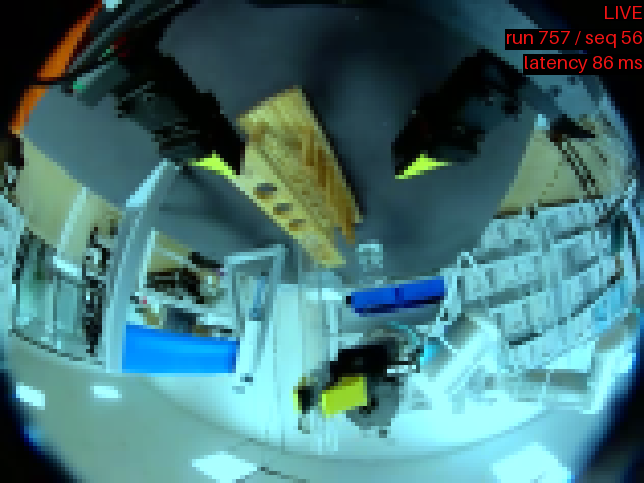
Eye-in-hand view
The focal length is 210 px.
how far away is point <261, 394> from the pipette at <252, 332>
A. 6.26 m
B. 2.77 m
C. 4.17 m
B.
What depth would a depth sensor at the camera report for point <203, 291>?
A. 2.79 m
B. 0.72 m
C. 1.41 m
A.
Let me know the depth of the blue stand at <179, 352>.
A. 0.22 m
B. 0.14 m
A.
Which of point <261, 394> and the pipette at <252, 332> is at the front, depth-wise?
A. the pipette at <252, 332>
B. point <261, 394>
A.
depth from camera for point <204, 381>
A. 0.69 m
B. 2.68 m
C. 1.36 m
B.
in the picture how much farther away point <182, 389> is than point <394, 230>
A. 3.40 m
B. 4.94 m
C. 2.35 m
C.
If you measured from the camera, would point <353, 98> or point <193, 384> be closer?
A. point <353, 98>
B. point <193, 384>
A.
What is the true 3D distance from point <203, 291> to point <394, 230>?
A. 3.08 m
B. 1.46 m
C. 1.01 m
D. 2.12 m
A.
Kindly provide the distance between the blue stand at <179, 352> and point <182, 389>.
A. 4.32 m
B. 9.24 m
A.
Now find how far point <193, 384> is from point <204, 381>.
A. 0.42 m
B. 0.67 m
A.
